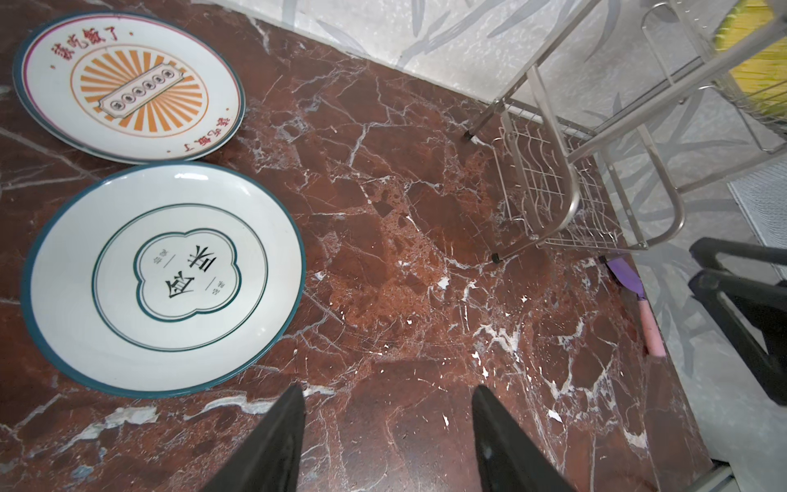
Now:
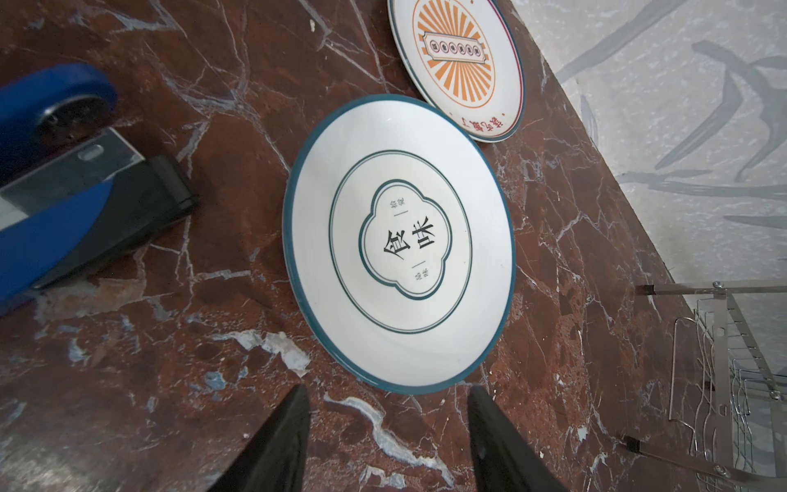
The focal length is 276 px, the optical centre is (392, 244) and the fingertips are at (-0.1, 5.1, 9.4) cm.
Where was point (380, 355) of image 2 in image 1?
[218, 361]
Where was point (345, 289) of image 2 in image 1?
[151, 348]
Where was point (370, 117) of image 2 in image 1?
[78, 220]
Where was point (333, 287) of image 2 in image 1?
[137, 355]
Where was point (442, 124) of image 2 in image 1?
[154, 172]
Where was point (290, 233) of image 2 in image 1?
[53, 354]
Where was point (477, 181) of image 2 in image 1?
[225, 187]
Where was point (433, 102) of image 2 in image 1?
[137, 160]
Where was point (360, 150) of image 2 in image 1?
[93, 246]
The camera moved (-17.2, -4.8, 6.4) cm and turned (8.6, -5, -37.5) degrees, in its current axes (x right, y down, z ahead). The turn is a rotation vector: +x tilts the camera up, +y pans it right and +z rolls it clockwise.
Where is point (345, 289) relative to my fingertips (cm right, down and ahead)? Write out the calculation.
In image 1: (151, 348)
Lens distortion: small
Without the rotation = (151, 348) rotated by (-8.6, 5, 37.5) degrees = (160, 228)
Shift in x = 160 − 345 = -185 px
Pixels from centre = 160 − 392 = -232 px
Depth = (focal length × move right − pixels from centre × move ahead) ÷ shift = (276 × (-17.2) − (-232) × 6.4) ÷ (-185) = (-4747.2 − (-1484.8)) ÷ (-185) = -3262.4 ÷ (-185) = 17.6 cm
Right of the camera ≈ -3.0 cm
Down from the camera ≈ 2.7 cm
From the fingertips = (right, down, depth) − fingertips = (-3.0, 2.7, 17.6) − (-0.1, 5.1, 9.4) = (-2.9, -2.4, 8.2) cm
Between the fingers? no
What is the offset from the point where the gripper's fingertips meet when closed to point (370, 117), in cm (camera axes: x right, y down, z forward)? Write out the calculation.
In image 1: (78, 220)
Lens distortion: small
Without the rotation = (78, 220) rotated by (-8.6, 5, 37.5) degrees = (195, 103)
Shift in x = 195 − 370 = -175 px
Pixels from centre = 195 − 392 = -197 px
Depth = (focal length × move right − pixels from centre × move ahead) ÷ shift = (276 × (-17.2) − (-197) × 6.4) ÷ (-175) = (-4747.2 − (-1260.8)) ÷ (-175) = -3486.4 ÷ (-175) = 19.9 cm
Right of the camera ≈ -1.5 cm
Down from the camera ≈ -8.6 cm
From the fingertips = (right, down, depth) − fingertips = (-1.5, -8.6, 19.9) − (-0.1, 5.1, 9.4) = (-1.4, -13.7, 10.5) cm
Between the fingers? no
